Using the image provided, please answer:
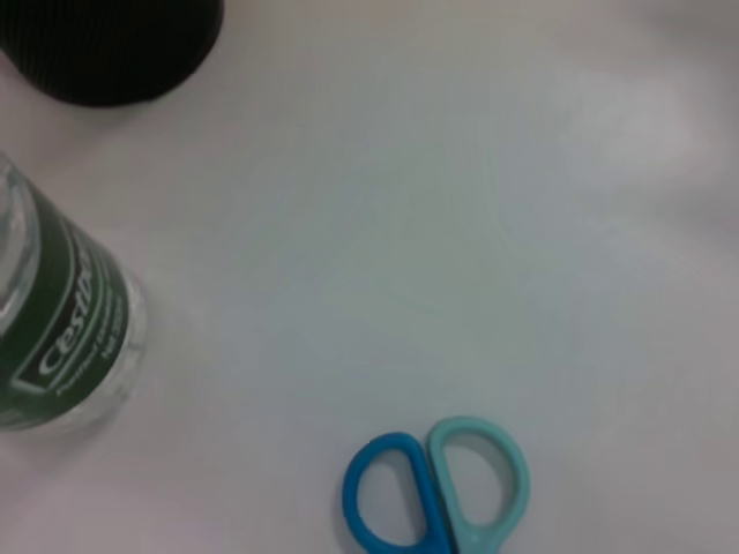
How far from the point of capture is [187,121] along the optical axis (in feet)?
0.81

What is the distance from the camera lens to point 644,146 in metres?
0.24

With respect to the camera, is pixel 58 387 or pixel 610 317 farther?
pixel 610 317

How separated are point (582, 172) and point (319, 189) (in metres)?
0.09

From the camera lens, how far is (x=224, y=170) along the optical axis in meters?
0.24

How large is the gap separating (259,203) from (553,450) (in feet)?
0.40

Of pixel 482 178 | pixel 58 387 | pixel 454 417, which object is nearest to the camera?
pixel 58 387

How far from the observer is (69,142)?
24.6 cm

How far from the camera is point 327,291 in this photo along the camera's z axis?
8.92 inches

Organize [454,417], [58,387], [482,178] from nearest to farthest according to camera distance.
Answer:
1. [58,387]
2. [454,417]
3. [482,178]

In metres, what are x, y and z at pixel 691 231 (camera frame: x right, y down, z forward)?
(0.106, -0.016, 0.229)

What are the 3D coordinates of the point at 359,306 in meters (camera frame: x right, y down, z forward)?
(-0.001, 0.008, 0.225)

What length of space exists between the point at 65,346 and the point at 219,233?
0.08m

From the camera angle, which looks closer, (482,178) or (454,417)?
(454,417)

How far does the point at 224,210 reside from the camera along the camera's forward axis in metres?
0.24

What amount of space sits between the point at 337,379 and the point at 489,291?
0.183 feet

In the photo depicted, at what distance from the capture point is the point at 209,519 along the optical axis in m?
0.21

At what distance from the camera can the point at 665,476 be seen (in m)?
0.21

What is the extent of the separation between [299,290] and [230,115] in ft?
0.23

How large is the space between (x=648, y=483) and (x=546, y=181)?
0.325 feet

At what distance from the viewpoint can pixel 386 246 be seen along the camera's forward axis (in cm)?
23.1

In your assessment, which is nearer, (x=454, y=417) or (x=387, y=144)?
(x=454, y=417)

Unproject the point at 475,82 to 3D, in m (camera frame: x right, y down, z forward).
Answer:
(0.040, -0.070, 0.249)
